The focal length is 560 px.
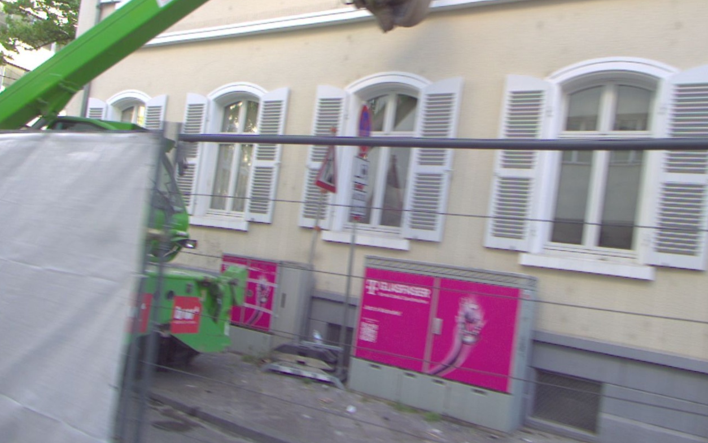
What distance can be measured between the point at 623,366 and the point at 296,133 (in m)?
5.40

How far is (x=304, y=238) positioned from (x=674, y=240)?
188 inches

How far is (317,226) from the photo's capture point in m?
7.31

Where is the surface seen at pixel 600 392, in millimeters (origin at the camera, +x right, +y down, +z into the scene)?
(2623, 1746, 5762)

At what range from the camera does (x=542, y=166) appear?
6418mm

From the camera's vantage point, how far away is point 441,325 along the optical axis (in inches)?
241

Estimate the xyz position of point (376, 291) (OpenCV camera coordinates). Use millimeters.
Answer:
(273, 815, 6654)

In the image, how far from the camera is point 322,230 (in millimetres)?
7956

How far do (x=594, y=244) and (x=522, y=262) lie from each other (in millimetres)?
805

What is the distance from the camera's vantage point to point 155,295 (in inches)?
97.9

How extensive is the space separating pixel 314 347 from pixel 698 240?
4.81m

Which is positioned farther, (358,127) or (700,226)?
(358,127)

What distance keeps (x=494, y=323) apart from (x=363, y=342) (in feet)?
5.40

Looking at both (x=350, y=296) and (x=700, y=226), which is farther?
(x=350, y=296)

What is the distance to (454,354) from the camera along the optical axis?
5.98 meters

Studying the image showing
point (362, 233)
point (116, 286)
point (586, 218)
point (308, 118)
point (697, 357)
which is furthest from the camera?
point (308, 118)

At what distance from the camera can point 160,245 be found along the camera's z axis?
8.02ft

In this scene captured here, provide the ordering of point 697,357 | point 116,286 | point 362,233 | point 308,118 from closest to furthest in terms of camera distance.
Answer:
point 116,286
point 697,357
point 362,233
point 308,118

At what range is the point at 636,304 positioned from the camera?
5.73 metres

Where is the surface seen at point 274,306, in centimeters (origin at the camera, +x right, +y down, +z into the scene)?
(-111, 114, 773)

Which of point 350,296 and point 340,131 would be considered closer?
point 350,296

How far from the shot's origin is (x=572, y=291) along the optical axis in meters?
6.09

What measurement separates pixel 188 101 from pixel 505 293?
661cm
